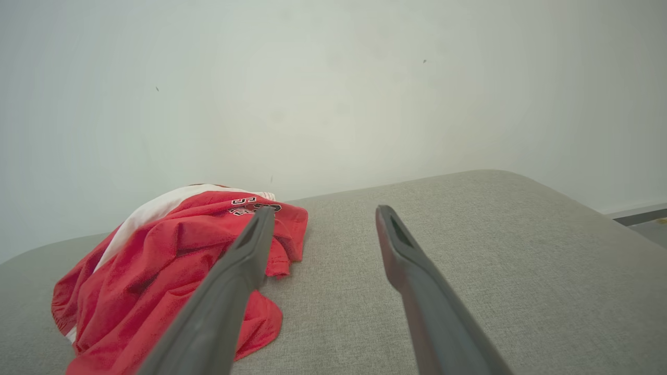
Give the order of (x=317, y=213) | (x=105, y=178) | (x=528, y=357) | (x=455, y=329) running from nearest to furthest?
(x=455, y=329) → (x=528, y=357) → (x=317, y=213) → (x=105, y=178)

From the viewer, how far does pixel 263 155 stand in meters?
0.608

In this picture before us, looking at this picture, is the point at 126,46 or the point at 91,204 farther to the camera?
the point at 91,204

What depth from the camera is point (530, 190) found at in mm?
385

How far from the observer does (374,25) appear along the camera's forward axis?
1.665ft

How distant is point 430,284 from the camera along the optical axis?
73 millimetres

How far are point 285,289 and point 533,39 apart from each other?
690 millimetres

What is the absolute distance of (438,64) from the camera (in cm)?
53.8

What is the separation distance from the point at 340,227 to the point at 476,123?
1.482ft

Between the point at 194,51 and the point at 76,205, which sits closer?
the point at 194,51

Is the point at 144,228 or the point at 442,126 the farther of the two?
the point at 442,126

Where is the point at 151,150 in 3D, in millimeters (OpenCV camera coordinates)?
(-433, -136, 594)

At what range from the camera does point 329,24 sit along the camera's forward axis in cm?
50.5

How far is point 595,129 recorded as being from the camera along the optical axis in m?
0.596

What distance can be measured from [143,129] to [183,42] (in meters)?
0.215

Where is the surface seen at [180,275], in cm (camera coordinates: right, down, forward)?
(-13.1, 5.7, 21.5)

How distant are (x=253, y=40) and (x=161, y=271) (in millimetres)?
495

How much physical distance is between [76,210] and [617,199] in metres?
1.463

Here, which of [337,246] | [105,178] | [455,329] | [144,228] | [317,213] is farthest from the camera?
[105,178]

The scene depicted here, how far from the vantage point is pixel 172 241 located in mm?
218

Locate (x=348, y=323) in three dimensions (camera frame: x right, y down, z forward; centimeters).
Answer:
(1.2, 10.2, 22.5)

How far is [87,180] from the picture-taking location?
0.618 metres

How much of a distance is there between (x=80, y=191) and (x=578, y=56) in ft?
3.997
